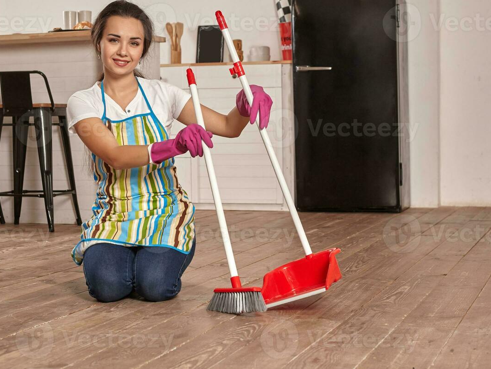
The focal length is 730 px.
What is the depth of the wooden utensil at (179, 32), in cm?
540.6
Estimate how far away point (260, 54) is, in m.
5.117
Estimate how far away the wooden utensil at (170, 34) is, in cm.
538.3
